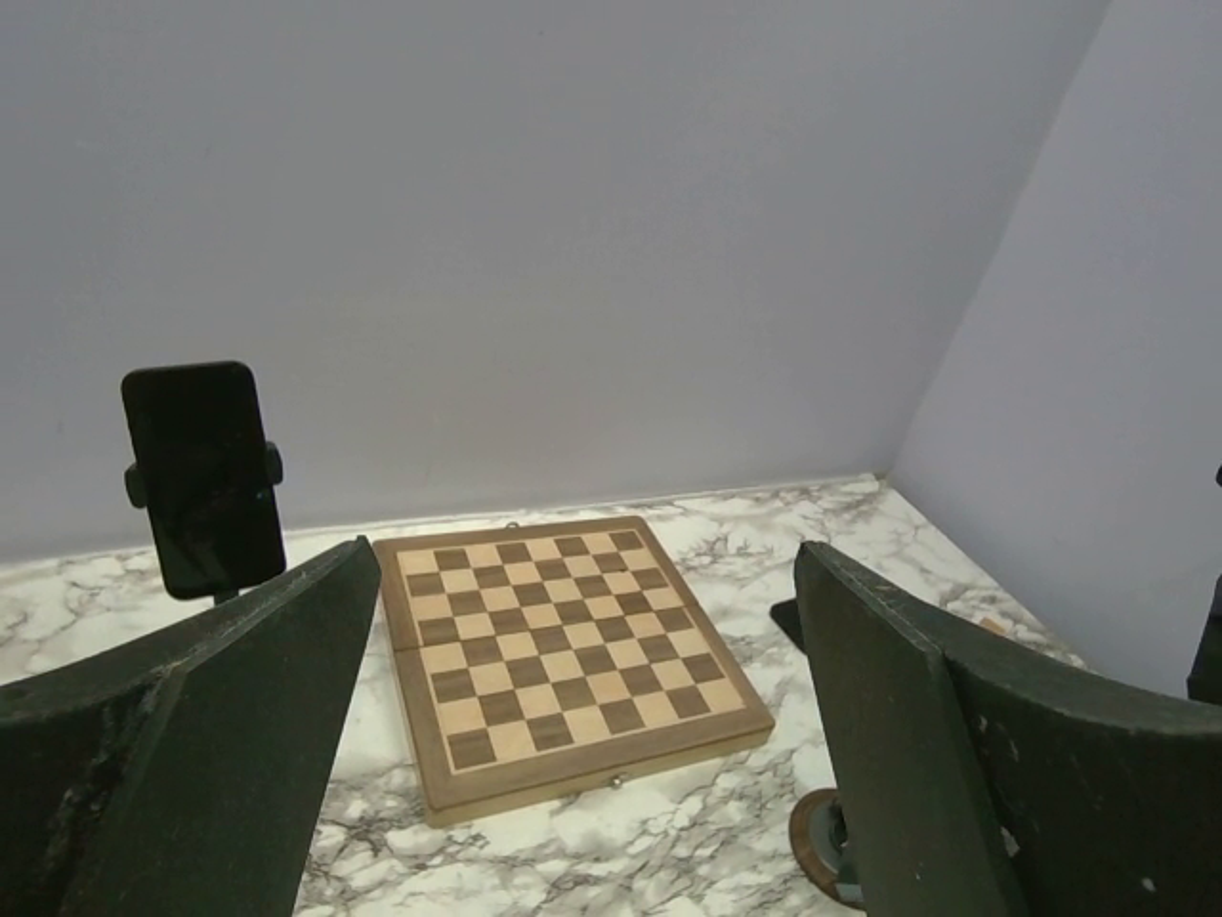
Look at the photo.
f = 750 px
**which direction does the low round-based stand located at (816, 822) have to move sideways to be centered in the pic?
A. left B. right**
A.

**Does the width of the wooden chessboard located at (562, 663) fall short of 180 mm?
A. No B. Yes**
A.

**If the low round-based stand located at (816, 822) stays put, which way does the wooden chessboard located at (562, 663) go to reach it, right or left?
A. left B. right**
B.

**With the low round-based stand located at (816, 822) as the fixed target, is the wooden chessboard located at (562, 663) moved down or up in the image?
A. down B. up**
A.

